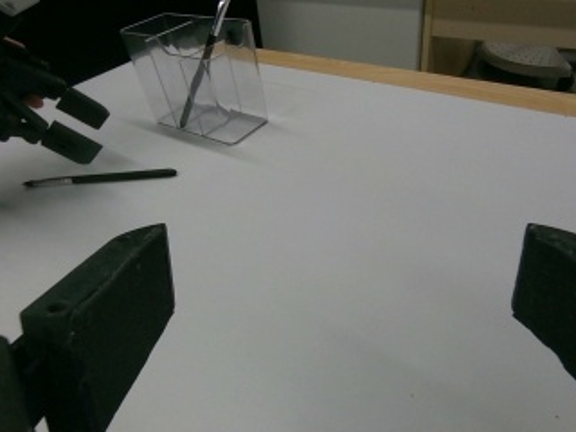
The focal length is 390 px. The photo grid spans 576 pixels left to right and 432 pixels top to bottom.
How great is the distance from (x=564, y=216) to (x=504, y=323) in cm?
10.4

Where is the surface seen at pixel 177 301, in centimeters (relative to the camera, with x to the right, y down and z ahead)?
(-6.9, 5.4, 25.0)

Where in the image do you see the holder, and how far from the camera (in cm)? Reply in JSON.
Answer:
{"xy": [197, 81], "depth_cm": 35.8}

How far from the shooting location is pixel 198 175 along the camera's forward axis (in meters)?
0.360

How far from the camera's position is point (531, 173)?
294 mm

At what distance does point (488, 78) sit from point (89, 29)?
5.257ft

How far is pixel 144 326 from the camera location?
8.1cm

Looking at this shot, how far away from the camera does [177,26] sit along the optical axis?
0.411 m

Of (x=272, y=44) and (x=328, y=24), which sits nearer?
(x=328, y=24)

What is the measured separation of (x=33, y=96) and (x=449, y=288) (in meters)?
0.375

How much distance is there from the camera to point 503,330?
0.202 meters

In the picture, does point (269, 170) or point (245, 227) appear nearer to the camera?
point (245, 227)

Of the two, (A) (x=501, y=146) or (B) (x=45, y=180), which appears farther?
(B) (x=45, y=180)

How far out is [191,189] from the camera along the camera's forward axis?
343 mm

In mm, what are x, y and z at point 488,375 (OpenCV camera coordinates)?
(98, 78, 186)

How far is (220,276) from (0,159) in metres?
0.336

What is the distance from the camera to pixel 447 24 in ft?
4.412

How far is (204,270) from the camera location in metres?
0.269
